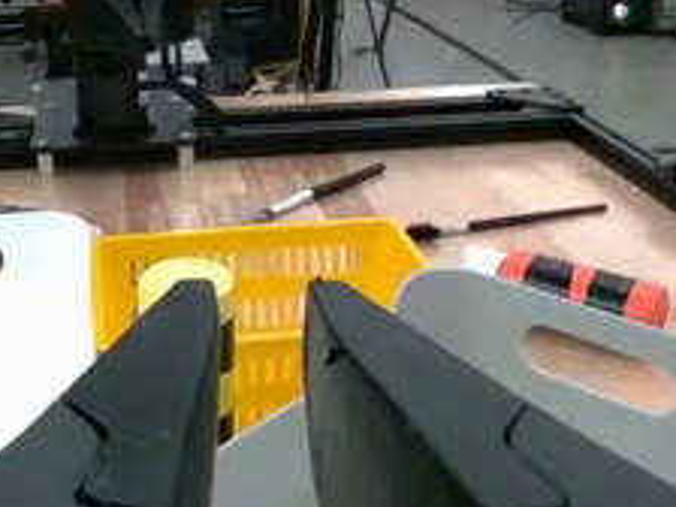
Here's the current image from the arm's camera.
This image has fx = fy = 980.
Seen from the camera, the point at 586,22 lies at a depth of 5345 millimeters.
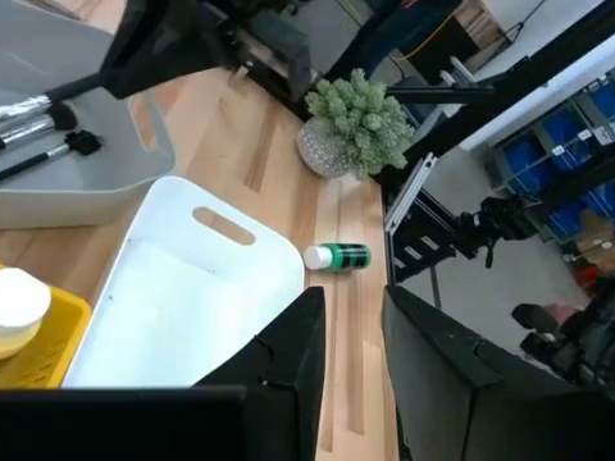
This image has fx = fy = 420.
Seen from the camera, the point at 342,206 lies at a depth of 619 millimeters.
